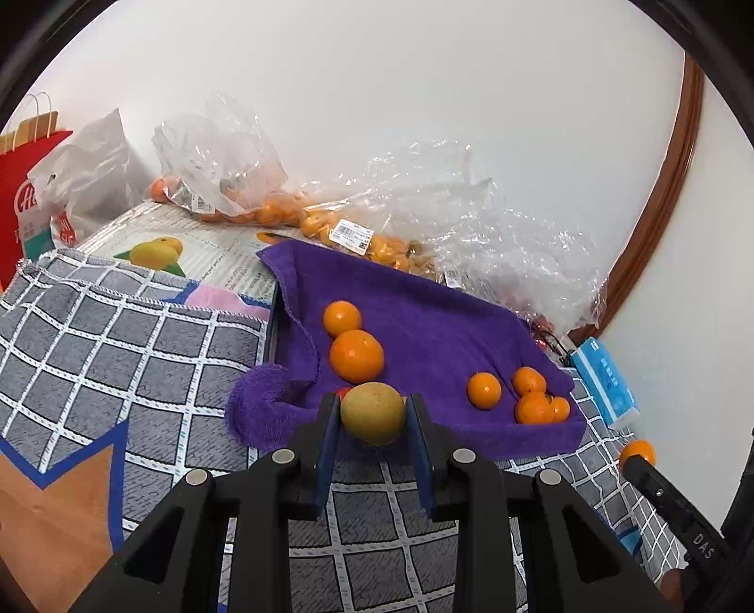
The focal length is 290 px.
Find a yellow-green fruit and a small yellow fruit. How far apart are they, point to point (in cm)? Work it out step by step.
Yellow-green fruit: pixel (372, 411), depth ~ 10.8 cm
Small yellow fruit: pixel (171, 241), depth ~ 24.8 cm
Offset across the image ~ 25.0 cm
Depth offset = 24.8 - 10.8 = 14.0 cm
Total distance = sqrt(offset across the image**2 + depth offset**2) = sqrt(25.0**2 + 14.0**2) = 28.7 cm
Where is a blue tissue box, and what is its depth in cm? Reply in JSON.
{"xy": [613, 399], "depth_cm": 32.6}
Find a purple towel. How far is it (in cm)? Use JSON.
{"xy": [438, 335], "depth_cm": 32.1}
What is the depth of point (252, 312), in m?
0.228
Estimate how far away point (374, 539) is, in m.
0.130
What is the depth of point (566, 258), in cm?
31.4
